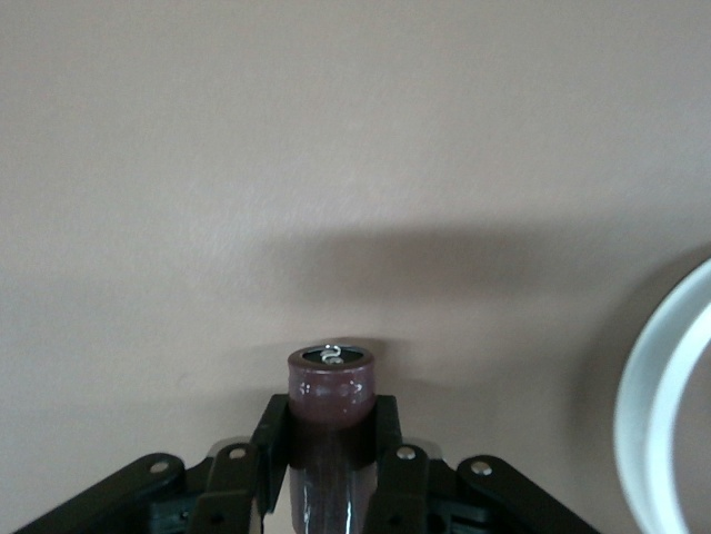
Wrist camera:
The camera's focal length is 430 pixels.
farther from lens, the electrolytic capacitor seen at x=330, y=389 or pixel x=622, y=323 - Pixel x=622, y=323
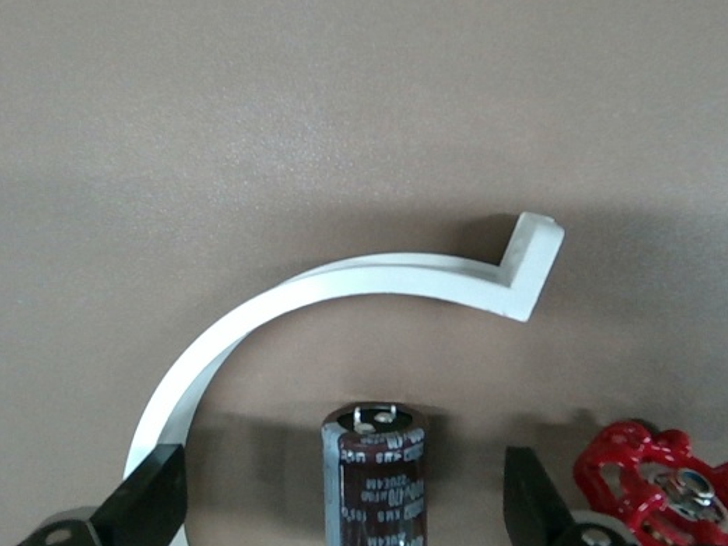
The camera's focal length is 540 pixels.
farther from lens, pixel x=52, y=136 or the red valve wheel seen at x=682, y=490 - Pixel x=52, y=136
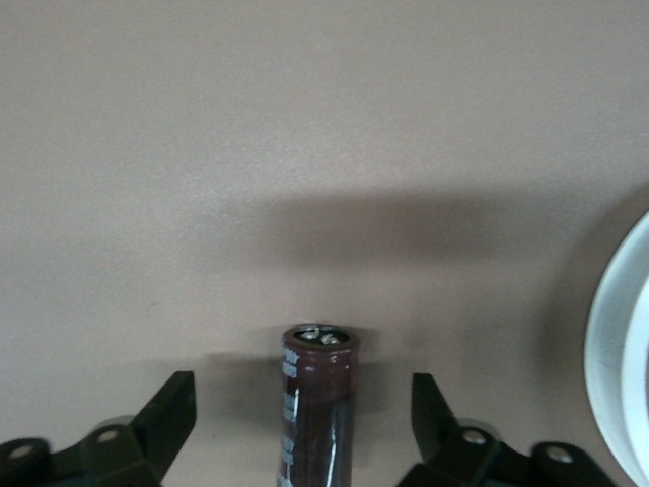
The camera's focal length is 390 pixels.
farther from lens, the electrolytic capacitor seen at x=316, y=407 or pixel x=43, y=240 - Pixel x=43, y=240
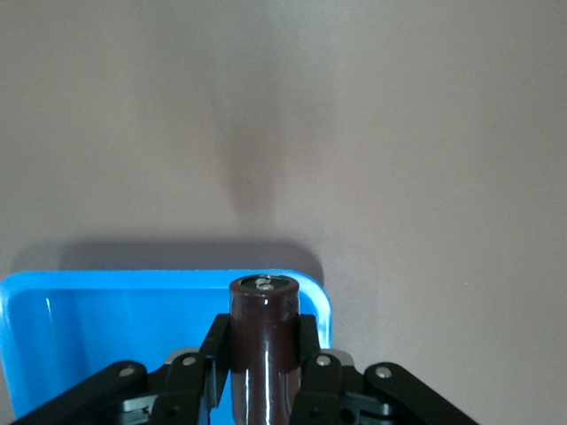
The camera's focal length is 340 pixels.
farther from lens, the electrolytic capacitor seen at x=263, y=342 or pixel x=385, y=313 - Pixel x=385, y=313
